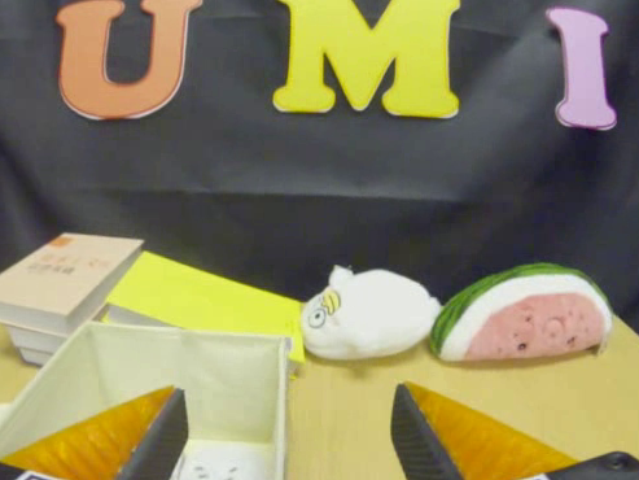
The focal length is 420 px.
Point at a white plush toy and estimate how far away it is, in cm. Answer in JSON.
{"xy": [367, 313], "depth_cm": 51.4}
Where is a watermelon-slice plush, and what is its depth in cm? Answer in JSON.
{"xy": [525, 313], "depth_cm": 48.7}
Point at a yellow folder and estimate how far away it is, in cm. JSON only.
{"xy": [202, 299], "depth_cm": 53.7}
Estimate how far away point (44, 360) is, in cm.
42.8
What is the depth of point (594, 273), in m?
0.776
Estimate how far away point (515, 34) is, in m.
0.666
